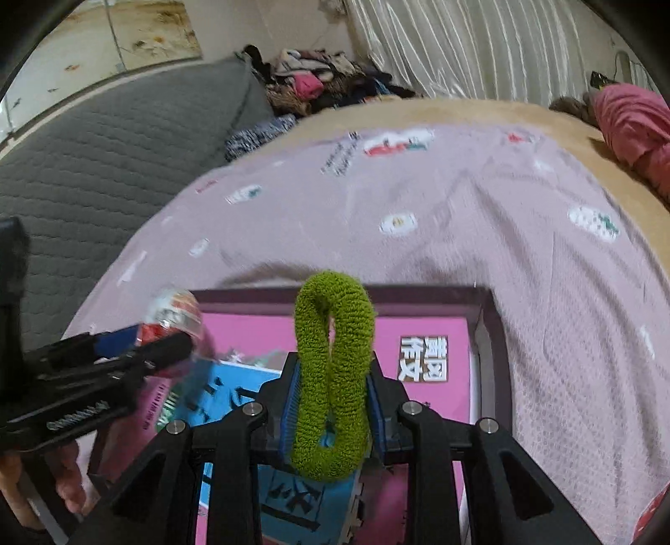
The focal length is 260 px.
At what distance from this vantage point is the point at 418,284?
15.5 centimetres

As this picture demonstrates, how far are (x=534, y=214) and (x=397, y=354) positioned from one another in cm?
20.6

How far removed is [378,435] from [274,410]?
34 millimetres

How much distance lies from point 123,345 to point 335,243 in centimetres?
20.7

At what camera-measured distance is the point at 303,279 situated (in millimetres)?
222

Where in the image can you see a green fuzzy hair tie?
(333, 369)

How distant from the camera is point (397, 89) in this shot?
132.6 centimetres

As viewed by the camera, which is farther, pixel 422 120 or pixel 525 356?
pixel 422 120

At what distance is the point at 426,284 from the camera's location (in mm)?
153

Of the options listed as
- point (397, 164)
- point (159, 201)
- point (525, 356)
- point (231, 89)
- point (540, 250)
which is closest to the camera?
point (525, 356)

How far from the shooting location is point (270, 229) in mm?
297

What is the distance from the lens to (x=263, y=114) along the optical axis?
3.657ft

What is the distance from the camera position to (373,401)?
82 millimetres

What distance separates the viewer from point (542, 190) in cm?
21.5

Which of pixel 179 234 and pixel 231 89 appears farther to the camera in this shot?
pixel 231 89

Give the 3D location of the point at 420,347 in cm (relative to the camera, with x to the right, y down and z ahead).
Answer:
(5.5, 3.4, 15.4)

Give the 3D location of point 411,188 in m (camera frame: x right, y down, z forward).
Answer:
(0.091, -0.122, 0.274)

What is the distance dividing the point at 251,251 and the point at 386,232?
14.6 centimetres
